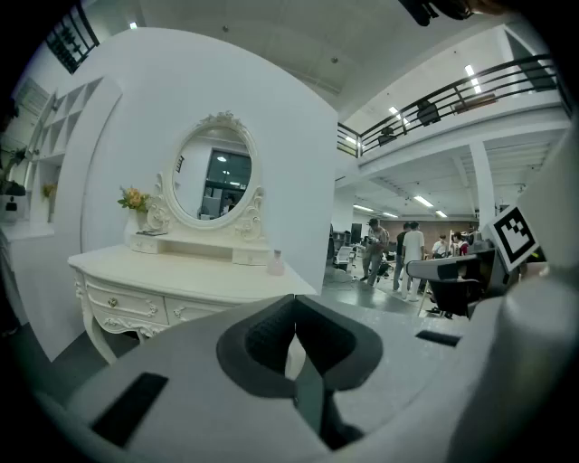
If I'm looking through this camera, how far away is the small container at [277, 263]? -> Approximately 559 millimeters.
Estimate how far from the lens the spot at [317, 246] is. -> The depth is 922 millimeters.
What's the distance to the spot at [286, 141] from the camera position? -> Its depth is about 805 millimeters.
